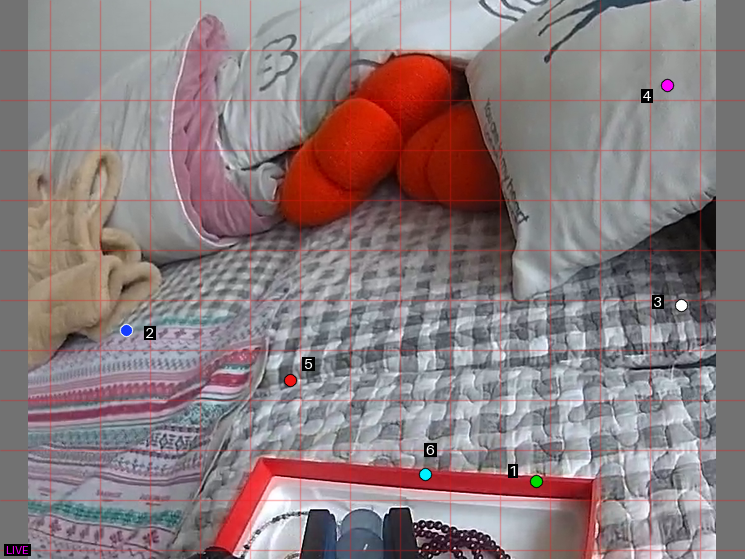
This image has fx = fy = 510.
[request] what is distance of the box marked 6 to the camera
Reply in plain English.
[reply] Maybe 22.0 centimeters.
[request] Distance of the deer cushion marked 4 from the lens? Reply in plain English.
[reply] Close to 30.0 centimeters.
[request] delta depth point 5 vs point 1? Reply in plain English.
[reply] Point 5 sits 26.6 centimeters further back.
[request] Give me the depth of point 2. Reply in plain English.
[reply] Approximately 71.1 centimeters.
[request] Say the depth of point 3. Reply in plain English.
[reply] The depth is 35.7 centimeters.
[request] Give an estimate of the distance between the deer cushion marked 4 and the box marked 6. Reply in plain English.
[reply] Somewhere around 30.9 centimeters.
